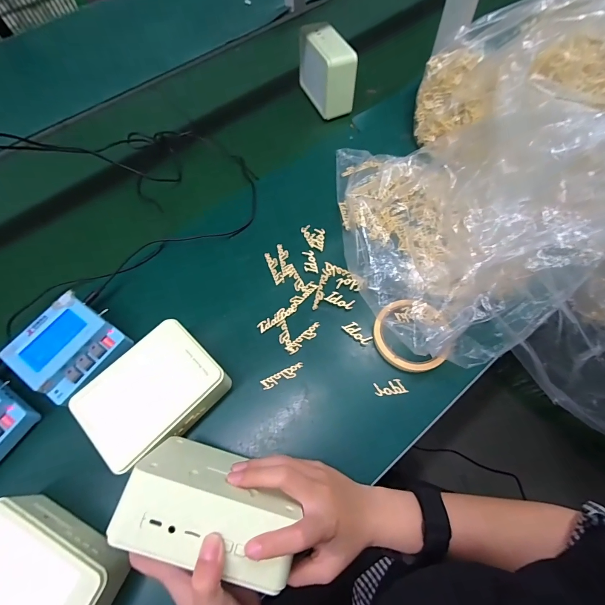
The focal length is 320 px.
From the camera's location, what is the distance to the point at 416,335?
383 mm

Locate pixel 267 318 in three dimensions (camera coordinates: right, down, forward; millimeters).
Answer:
(-46, 22, 429)

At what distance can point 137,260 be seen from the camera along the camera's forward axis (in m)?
0.469

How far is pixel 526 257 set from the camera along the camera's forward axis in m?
0.310

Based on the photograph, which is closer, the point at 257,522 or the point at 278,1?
the point at 257,522

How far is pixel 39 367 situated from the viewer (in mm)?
375

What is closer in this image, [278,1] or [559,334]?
[559,334]

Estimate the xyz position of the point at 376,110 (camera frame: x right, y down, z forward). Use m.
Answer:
(0.134, -0.347, 0.582)

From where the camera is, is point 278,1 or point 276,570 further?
point 278,1

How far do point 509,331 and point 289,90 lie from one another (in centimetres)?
62.2

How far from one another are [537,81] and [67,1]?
186.7 cm

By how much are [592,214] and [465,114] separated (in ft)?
0.868

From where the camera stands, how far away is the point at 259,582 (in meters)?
0.235

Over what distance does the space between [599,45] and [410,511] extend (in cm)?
70.0

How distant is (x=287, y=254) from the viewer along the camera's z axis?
47.6cm

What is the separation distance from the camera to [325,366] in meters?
0.404

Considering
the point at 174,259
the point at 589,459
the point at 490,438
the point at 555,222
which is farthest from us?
the point at 490,438

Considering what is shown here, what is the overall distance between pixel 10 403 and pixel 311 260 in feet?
1.314

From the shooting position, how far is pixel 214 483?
26.6 centimetres

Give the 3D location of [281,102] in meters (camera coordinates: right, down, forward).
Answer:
(-0.043, -0.416, 0.672)

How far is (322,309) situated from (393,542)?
259 mm

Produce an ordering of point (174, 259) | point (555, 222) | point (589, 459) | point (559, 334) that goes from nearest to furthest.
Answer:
point (555, 222) → point (559, 334) → point (174, 259) → point (589, 459)

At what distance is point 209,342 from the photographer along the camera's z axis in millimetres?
421
